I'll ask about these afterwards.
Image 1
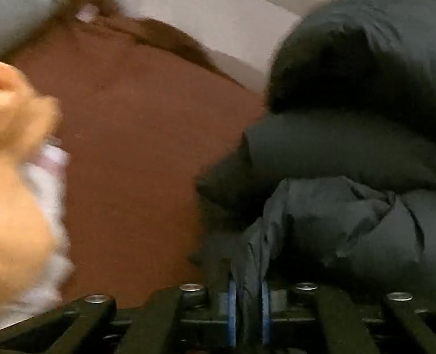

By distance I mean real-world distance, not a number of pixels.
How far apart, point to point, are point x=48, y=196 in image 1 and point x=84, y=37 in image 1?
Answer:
24.1 cm
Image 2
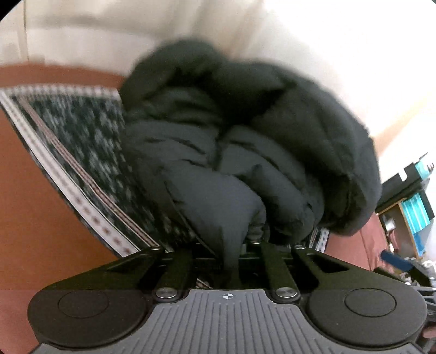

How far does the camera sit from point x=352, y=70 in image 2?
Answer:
48.2 cm
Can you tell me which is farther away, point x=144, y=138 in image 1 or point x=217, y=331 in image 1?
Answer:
point x=144, y=138 in image 1
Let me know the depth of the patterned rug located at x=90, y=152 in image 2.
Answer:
25.9 cm
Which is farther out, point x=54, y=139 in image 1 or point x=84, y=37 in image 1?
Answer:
point x=84, y=37 in image 1
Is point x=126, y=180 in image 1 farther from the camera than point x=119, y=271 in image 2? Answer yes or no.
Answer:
yes
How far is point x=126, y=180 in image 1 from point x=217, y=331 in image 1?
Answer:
24.7 cm
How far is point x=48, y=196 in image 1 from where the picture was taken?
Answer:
26.9 cm
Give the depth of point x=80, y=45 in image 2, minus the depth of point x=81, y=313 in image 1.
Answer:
21.0 cm
